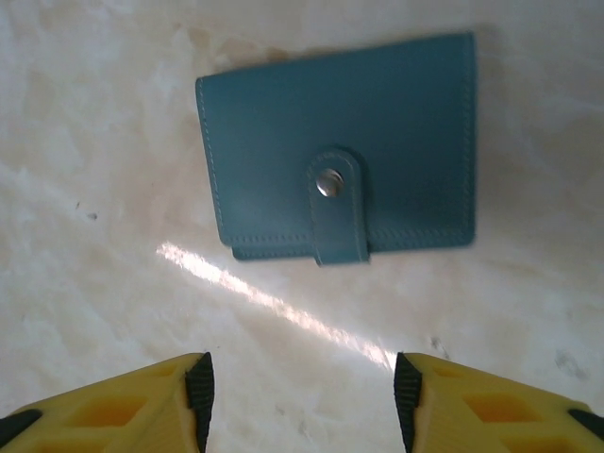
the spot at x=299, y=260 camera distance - 17.0 cm
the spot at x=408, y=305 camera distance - 16.4 cm
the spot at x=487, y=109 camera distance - 14.2 cm
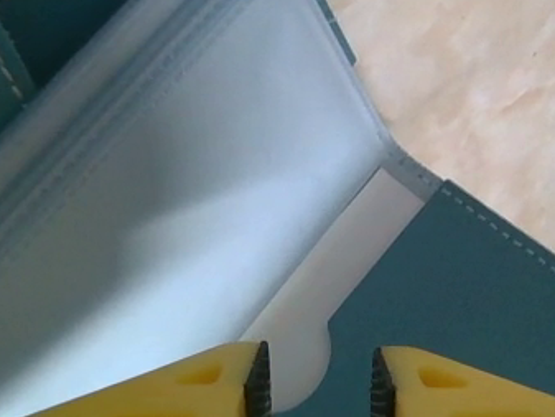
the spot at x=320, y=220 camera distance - 13.6 cm
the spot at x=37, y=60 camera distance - 8.3 cm
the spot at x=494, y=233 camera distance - 13.7 cm
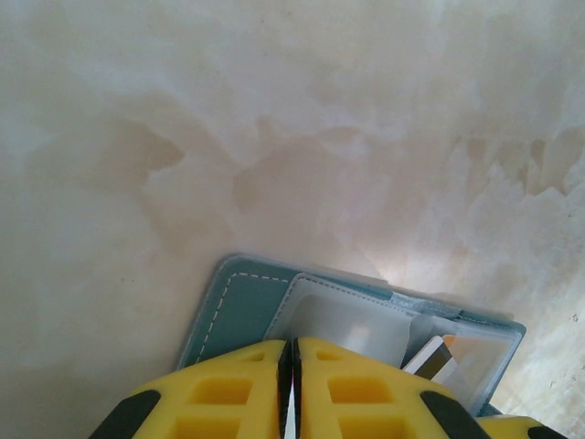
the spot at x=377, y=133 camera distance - 8.9 cm
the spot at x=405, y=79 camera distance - 8.7 cm
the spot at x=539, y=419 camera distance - 24.7 cm
